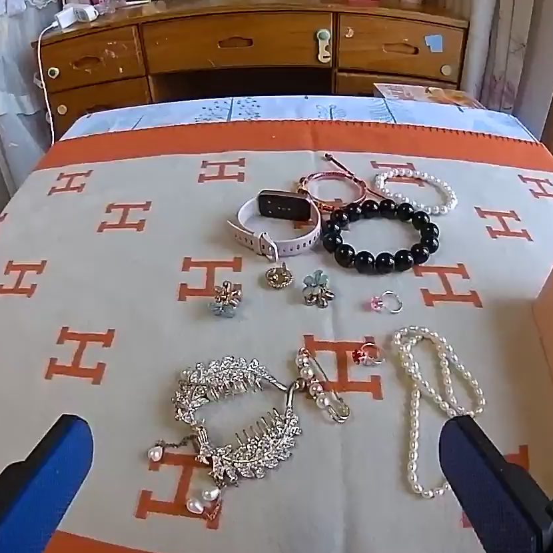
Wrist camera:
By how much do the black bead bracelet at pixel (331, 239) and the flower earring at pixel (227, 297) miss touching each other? 75 millimetres.
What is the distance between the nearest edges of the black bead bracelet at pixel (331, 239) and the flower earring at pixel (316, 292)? 25 millimetres.
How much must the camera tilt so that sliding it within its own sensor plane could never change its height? 44 deg.
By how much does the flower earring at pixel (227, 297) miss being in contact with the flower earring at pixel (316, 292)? 44 millimetres.
